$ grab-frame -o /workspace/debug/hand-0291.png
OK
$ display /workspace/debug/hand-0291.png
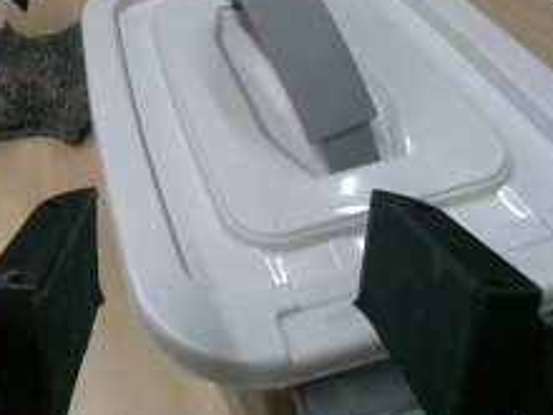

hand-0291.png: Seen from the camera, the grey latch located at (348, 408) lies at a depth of 0.17 metres.
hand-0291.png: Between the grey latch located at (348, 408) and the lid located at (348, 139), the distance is 0.08 metres.
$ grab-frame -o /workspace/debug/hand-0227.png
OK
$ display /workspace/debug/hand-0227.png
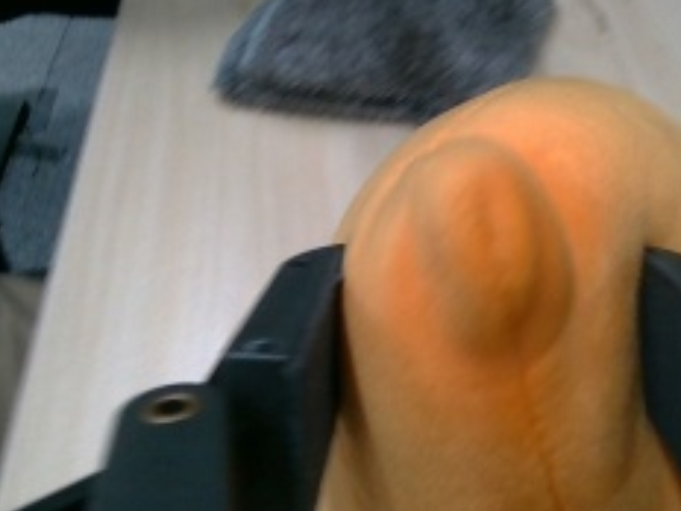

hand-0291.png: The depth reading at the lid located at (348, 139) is 0.19 metres.
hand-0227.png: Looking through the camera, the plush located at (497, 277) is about 0.08 metres away.
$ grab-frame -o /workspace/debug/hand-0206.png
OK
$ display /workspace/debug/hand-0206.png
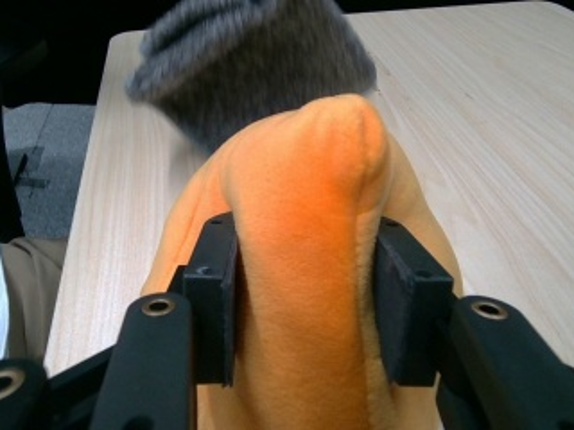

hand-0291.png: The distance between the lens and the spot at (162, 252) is 0.17 metres.
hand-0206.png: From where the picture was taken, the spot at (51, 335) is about 0.19 metres away.
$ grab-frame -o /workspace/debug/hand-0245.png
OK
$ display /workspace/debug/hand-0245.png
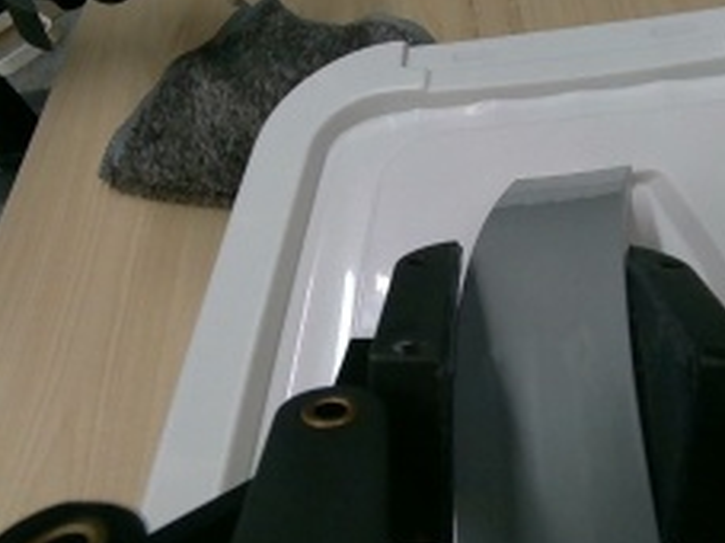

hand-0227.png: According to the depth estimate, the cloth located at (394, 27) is 0.27 metres from the camera.
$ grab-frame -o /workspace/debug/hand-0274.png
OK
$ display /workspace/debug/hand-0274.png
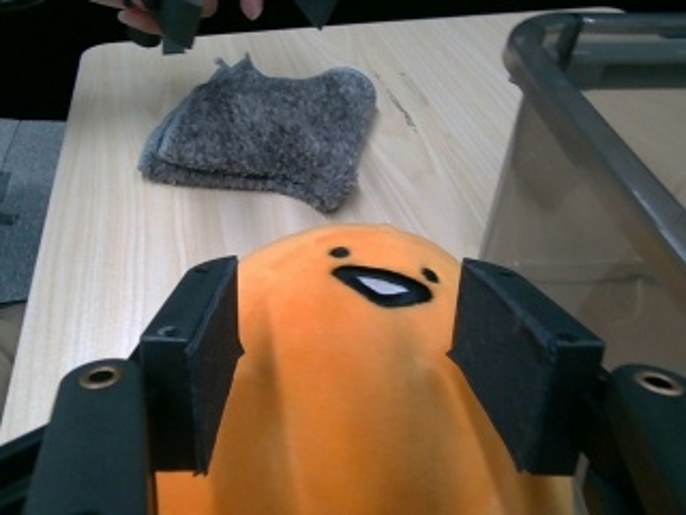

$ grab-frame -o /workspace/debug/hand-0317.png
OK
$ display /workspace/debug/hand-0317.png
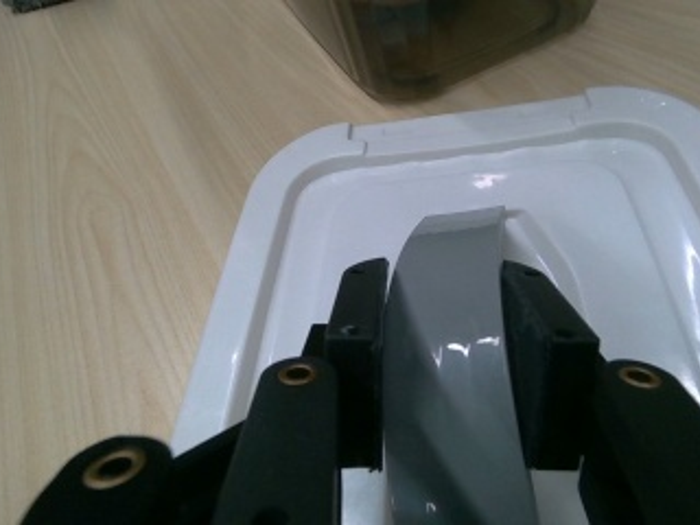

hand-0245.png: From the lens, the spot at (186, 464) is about 0.12 metres away.
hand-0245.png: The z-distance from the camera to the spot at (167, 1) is 0.48 metres.
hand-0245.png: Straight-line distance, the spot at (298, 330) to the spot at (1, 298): 0.27 metres.
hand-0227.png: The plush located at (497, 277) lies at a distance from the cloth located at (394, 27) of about 0.21 metres.
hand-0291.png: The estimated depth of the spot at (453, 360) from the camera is 0.08 metres.
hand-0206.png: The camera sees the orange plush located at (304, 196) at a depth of 0.09 metres.
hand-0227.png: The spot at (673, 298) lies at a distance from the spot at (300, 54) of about 0.23 metres.
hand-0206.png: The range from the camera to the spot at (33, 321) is 0.29 metres.
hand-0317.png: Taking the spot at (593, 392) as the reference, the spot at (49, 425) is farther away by 0.10 metres.
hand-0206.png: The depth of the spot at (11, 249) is 0.32 metres.
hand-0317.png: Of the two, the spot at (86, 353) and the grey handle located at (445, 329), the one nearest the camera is the grey handle located at (445, 329).
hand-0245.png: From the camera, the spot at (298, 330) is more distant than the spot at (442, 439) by 0.07 metres.
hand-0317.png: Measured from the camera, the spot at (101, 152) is 0.25 metres away.
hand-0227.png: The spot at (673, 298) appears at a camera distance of 0.08 metres.
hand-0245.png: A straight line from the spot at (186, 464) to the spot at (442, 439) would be 0.06 metres long.
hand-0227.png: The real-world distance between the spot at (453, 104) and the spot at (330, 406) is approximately 0.21 metres.
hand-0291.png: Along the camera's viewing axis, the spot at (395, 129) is 0.20 metres out.
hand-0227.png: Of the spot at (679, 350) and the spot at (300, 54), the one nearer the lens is the spot at (679, 350).
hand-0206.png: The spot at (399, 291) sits 0.08 metres from the camera.
